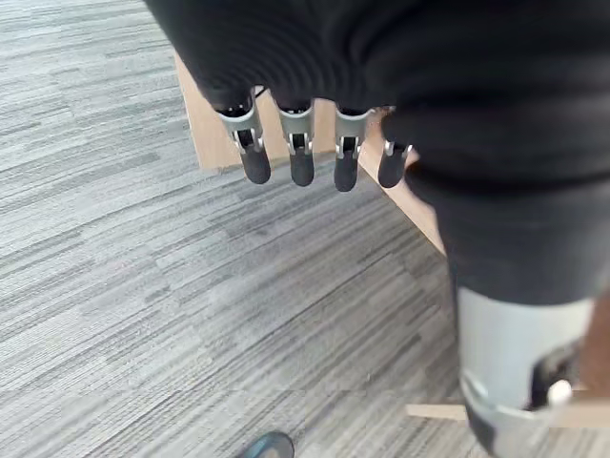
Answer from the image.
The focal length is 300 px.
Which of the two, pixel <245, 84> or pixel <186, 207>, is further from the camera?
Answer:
Pixel <186, 207>
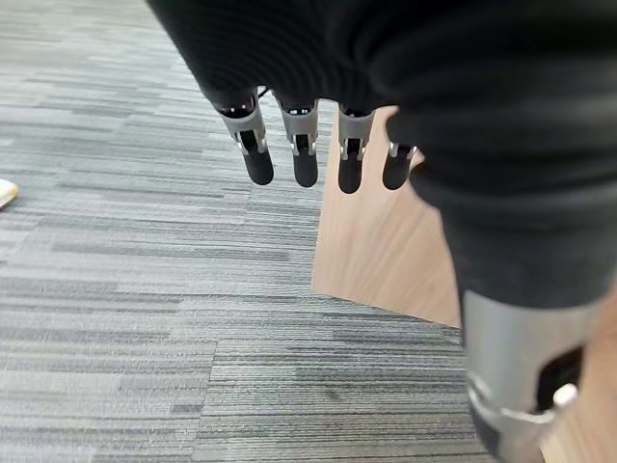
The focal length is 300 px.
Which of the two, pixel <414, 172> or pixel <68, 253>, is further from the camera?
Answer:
Pixel <68, 253>
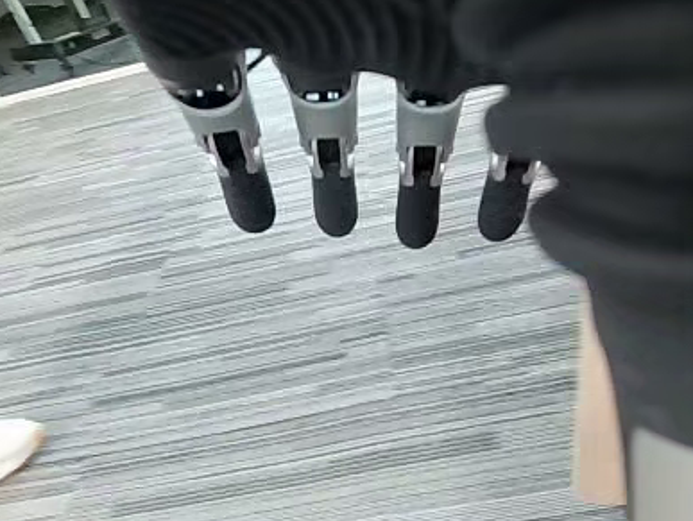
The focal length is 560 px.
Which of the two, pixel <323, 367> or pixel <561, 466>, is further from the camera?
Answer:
Pixel <323, 367>
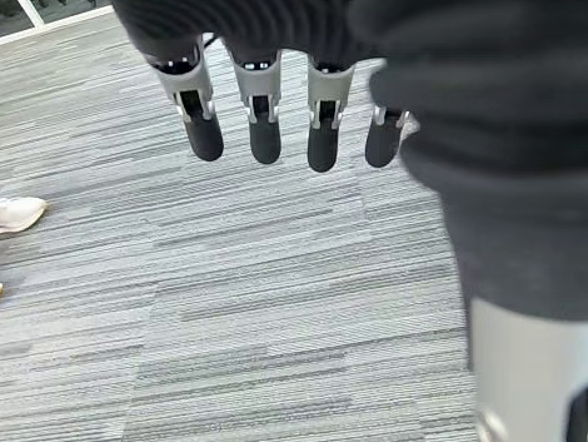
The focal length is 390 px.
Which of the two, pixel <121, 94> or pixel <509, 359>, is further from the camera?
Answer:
Pixel <121, 94>
